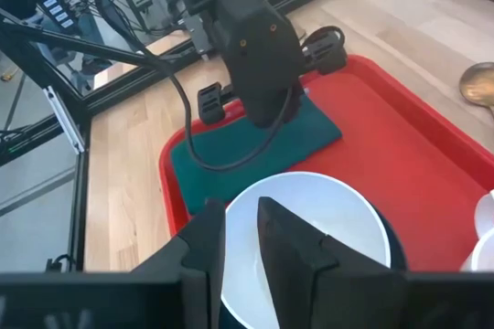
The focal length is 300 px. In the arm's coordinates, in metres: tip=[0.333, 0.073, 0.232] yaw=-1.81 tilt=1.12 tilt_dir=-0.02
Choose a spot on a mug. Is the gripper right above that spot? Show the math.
Mug: at (488, 259)
Spot straight below the gripper: below the image
Error right in the image: about 0.116 m
Error up in the image: about 0.021 m
Image right, in the arm's axes = (cos(yaw), sin(yaw)) = (cos(-1.81), sin(-1.81)) = (-0.237, -0.972)
Image up, in the arm's axes = (-sin(yaw), cos(yaw)) = (0.972, -0.237)
Move = error right * image right + error up * image up = 0.116 * (-0.237, -0.972) + 0.021 * (0.972, -0.237) = (-0.007, -0.118) m
New position = tip + move = (0.333, 0.073) + (-0.007, -0.118) = (0.326, -0.045) m
Length of the move = sqrt((-0.007)^2 + (-0.118)^2) = 0.118 m
Lined up (within 0.02 m)? 0.118 >= 0.02, so no
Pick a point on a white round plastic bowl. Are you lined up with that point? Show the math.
White round plastic bowl: at (322, 200)
Spot straight below the gripper: below the image
Error right in the image: about 0.025 m
Error up in the image: about 0.105 m
Image right, in the arm's axes = (cos(yaw), sin(yaw)) = (cos(-1.81), sin(-1.81)) = (-0.237, -0.972)
Image up, in the arm's axes = (-sin(yaw), cos(yaw)) = (0.972, -0.237)
Move = error right * image right + error up * image up = 0.025 * (-0.237, -0.972) + 0.105 * (0.972, -0.237) = (0.096, -0.049) m
New position = tip + move = (0.333, 0.073) + (0.096, -0.049) = (0.429, 0.024) m
Length of the move = sqrt(0.096^2 + (-0.049)^2) = 0.108 m
Lined up (within 0.02 m)? 0.108 >= 0.02, so no
